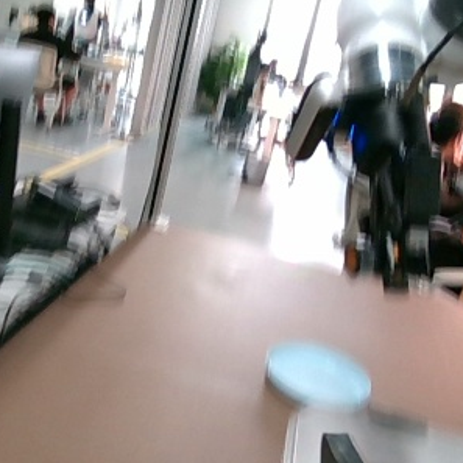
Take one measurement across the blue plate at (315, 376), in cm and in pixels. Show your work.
True size ≈ 18.1 cm
Edge pixels: (267, 370), (370, 380)
Size in pixels = √((370 − 267)² + (380 − 370)²) = 103 px
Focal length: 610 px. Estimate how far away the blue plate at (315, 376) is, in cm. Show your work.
Depth = focal length × true size / size in pixels = 610 × 18.1 / 103 = 107.2 cm
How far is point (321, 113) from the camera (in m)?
0.599
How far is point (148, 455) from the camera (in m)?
0.774
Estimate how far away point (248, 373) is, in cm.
102.2
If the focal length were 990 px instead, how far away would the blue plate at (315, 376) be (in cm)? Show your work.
Depth = focal length × true size / size in pixels = 990 × 18.1 / 103 = 174.0 cm
